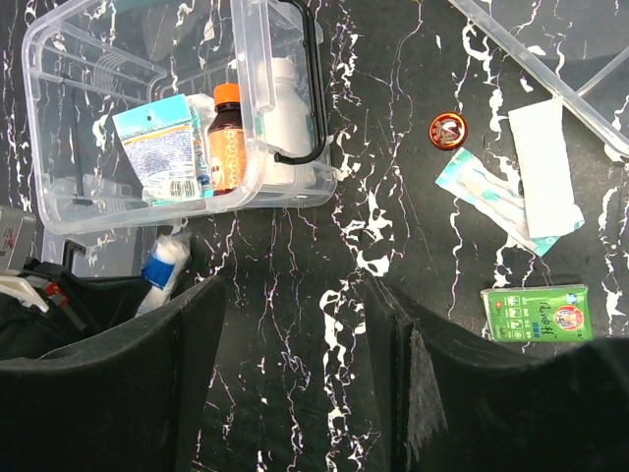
(1) Panning which way, right or left, would be a mistake if you want the little green carton at <544, 314> centred in the shot?
Solution: left
(2) Suppose the little green carton at <544, 314> moved straight down the image without any sideways drift. Would it end up in the left half of the frame?
Solution: no
